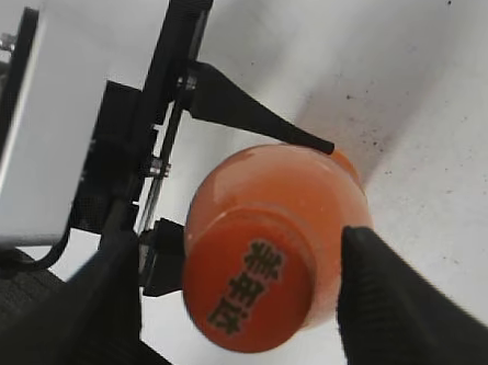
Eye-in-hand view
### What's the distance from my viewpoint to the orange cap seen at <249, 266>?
About 11.4 centimeters.

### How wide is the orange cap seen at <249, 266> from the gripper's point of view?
Somewhere near 2.9 centimeters.

